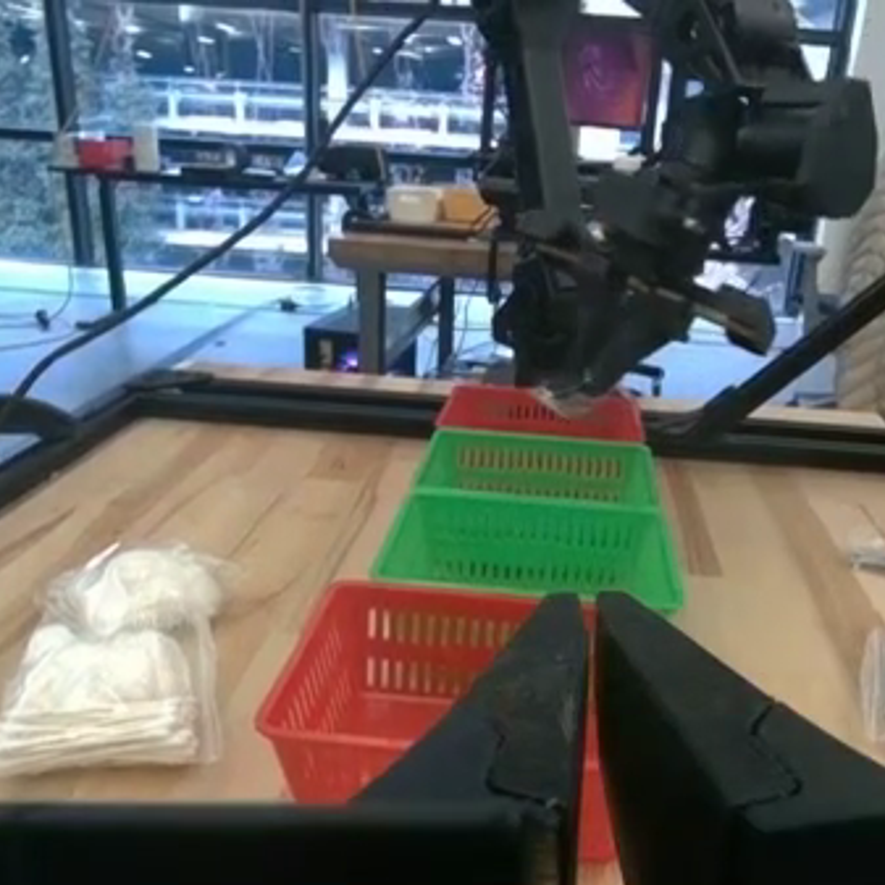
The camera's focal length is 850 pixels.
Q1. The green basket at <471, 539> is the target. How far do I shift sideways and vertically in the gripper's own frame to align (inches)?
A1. left by 1.6, then down by 6.0

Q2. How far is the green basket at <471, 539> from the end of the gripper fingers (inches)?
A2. 16.0

